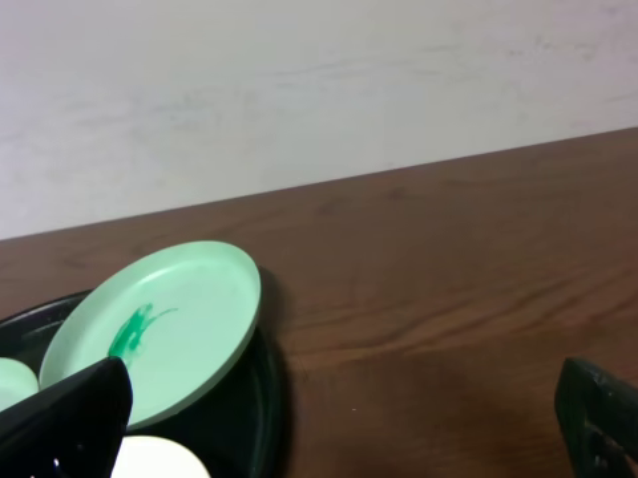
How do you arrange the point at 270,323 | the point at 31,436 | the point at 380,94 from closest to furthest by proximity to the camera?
the point at 31,436, the point at 270,323, the point at 380,94

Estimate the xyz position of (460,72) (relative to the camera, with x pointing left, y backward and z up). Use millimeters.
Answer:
(-180, -539, 212)

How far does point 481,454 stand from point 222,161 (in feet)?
1.564

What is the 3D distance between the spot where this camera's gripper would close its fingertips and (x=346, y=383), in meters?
0.222

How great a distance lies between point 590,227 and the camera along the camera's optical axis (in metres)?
0.405

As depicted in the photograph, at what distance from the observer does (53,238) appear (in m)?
0.622

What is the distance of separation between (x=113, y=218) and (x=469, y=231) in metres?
0.494

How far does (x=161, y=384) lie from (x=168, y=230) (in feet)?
0.952

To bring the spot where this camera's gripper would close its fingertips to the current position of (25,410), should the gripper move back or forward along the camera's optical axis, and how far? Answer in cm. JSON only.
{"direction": "back", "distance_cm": 2.4}

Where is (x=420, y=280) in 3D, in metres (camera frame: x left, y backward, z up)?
(-0.092, -0.386, -0.038)

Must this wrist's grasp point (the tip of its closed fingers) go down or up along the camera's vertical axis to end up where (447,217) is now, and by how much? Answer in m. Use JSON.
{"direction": "up", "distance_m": 0.059}

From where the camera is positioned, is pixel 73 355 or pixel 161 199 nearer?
pixel 73 355

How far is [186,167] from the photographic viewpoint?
59.8 cm

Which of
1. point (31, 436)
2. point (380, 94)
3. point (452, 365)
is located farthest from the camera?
point (380, 94)

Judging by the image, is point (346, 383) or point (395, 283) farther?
point (395, 283)

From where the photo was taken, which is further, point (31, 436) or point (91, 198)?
point (91, 198)

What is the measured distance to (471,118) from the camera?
570 mm

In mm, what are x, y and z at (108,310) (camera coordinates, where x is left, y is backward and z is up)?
(189, -395, -64)

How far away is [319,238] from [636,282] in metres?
0.297

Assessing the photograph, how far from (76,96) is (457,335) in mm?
527

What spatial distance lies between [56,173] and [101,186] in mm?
59

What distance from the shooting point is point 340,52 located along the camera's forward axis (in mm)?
525

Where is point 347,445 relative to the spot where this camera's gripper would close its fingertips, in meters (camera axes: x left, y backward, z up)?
(-0.014, -0.170, -0.093)

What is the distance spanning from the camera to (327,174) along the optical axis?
609 millimetres

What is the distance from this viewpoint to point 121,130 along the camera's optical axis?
56.9cm

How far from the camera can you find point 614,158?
51.3cm

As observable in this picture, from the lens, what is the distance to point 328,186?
23.46 inches
